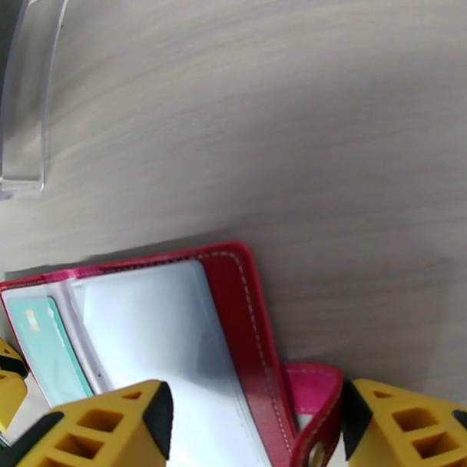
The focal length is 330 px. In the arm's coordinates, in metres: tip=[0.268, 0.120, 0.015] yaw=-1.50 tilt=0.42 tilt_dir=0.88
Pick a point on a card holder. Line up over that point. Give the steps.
Card holder: at (279, 391)
Going straight down, the gripper lands at: (273, 389)
Offset right in the picture: about 0.003 m
Offset up in the picture: about 0.000 m
Picture right, in the arm's axes = (cos(yaw), sin(yaw)) = (cos(-1.50), sin(-1.50)) = (0.071, -0.997)
Picture up, in the arm's axes = (-sin(yaw), cos(yaw)) = (0.997, 0.071)
Move = offset right * picture right + offset up * picture up = 0.003 * (0.071, -0.997) + 0.000 * (0.997, 0.071) = (0.000, -0.003) m
New position = tip + move = (0.268, 0.120) + (0.000, -0.003) = (0.268, 0.117) m
Length of the move = sqrt(0.000^2 + (-0.003)^2) = 0.003 m
Already lined up (within 0.02 m)? 0.003 < 0.02, so yes
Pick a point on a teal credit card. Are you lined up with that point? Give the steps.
Teal credit card: at (34, 316)
Going straight down, the gripper lands at: (273, 389)
Offset right in the picture: about -0.114 m
Offset up in the picture: about 0.006 m
Picture right, in the arm's axes = (cos(yaw), sin(yaw)) = (cos(-1.50), sin(-1.50)) = (0.071, -0.997)
Picture up, in the arm's axes = (-sin(yaw), cos(yaw)) = (0.997, 0.071)
Move = offset right * picture right + offset up * picture up = -0.114 * (0.071, -0.997) + 0.006 * (0.997, 0.071) = (-0.002, 0.114) m
New position = tip + move = (0.268, 0.120) + (-0.002, 0.114) = (0.266, 0.234) m
Length of the move = sqrt((-0.002)^2 + 0.114^2) = 0.114 m
Lined up (within 0.02 m)? 0.114 >= 0.02, so no
